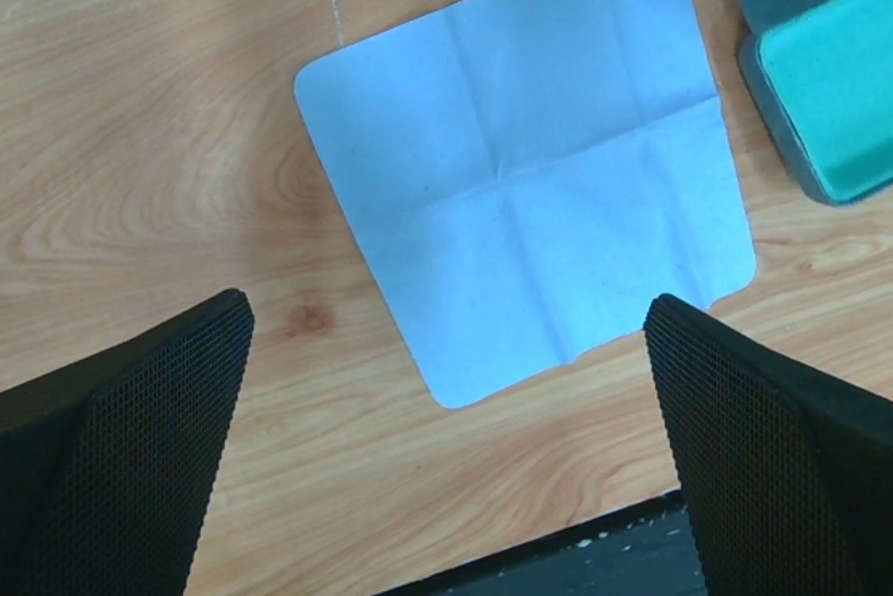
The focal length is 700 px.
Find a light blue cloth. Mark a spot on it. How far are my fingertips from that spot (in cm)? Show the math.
Where the fingertips would meet: pixel (444, 304), depth ≈ 14.9 cm
Light blue cloth: pixel (517, 134), depth ≈ 23.9 cm
Forward = object depth − fingertip depth = 23.9 − 14.9 = 9.0 cm
Right of the fingertips ≈ 2.5 cm
Down from the fingertips ≈ -4.7 cm
Distance = √(forward² + right² + down²) = √(9.0² + 2.5² + (-4.7)²) = 10.5 cm
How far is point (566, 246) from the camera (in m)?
0.250
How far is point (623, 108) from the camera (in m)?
0.242
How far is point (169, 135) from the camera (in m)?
0.225
